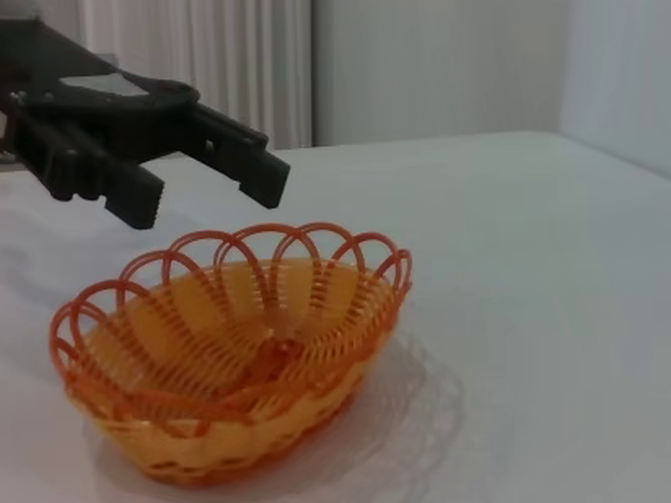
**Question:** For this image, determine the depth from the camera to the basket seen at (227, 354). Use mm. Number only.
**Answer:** 404

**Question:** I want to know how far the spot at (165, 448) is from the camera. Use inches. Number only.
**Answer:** 12.4

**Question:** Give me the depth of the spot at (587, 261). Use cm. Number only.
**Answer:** 54.1

